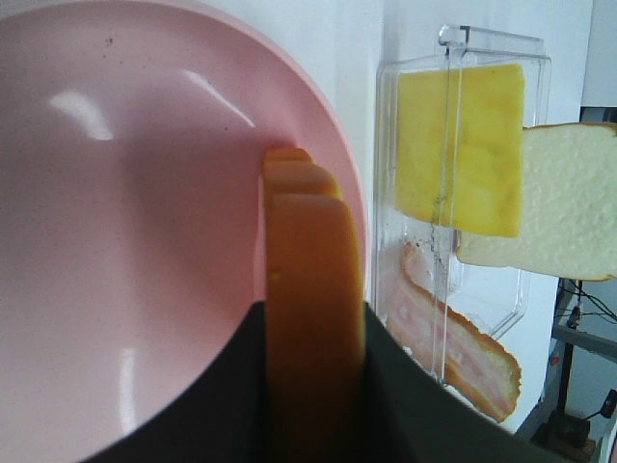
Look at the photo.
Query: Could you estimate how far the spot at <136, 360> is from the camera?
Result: About 18.0 cm.
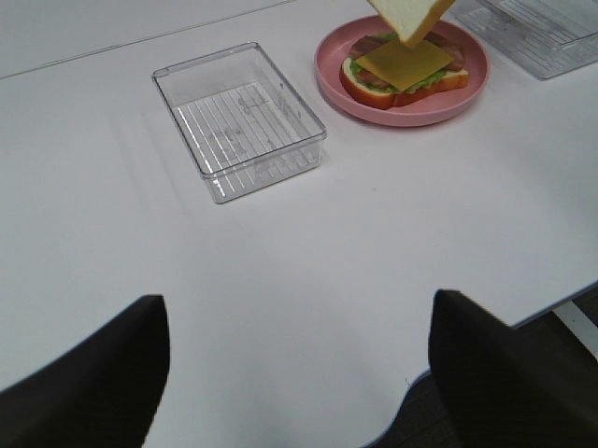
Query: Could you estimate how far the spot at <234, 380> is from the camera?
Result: About 35.3 cm.
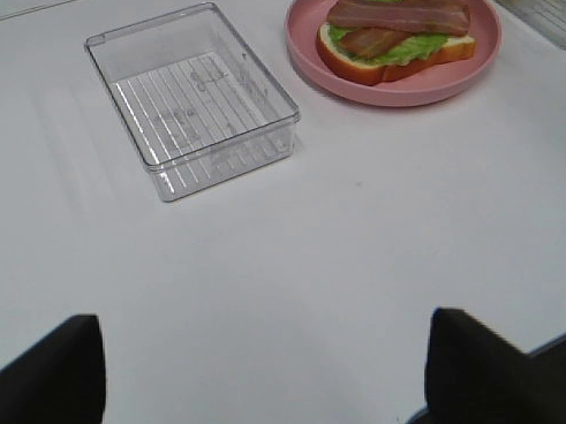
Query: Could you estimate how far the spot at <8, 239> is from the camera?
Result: About 44.1 cm.
